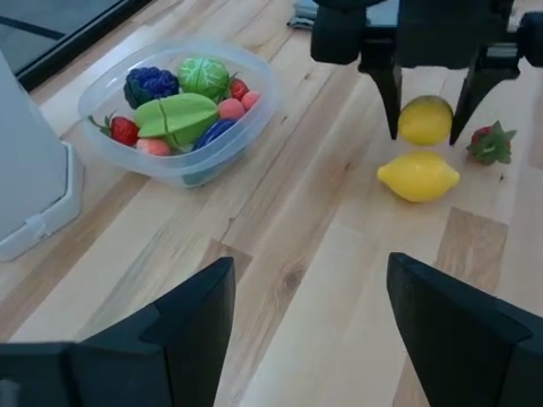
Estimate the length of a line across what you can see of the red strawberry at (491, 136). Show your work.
Physical span ≈ 3.8 cm
Edge pixels: (486, 163), (495, 122)
Span in pixels = √((495 − 486)² + (163 − 122)²) = 42 px
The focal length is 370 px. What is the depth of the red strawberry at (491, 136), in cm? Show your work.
Distance = focal length × physical span ÷ span in pixels = 370 × 3.8 ÷ 42 = 33.5 cm
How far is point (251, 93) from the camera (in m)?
0.371
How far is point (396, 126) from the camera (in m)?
0.329
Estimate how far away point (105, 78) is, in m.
0.365
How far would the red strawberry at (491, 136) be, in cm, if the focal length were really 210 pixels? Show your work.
Distance = focal length × physical span ÷ span in pixels = 210 × 3.8 ÷ 42 = 19.0 cm
